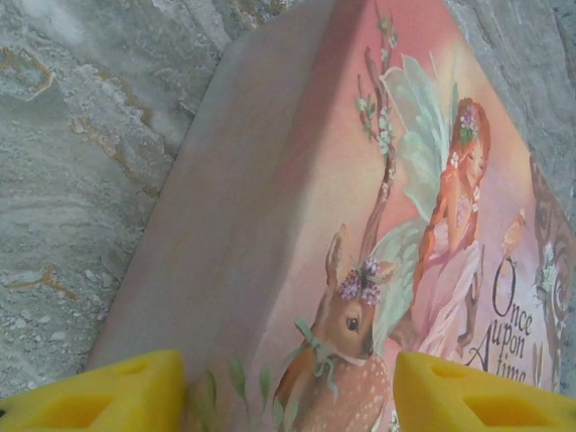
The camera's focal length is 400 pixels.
Could you estimate how far point (95, 251) is from the camera, in cm? Digits only. 14.1
Find a pink box. Give the pixel, then the depth in cm. (260, 184), 10.5 centimetres
Is point (480, 375) or is point (61, 332) the farther one from the camera? point (61, 332)
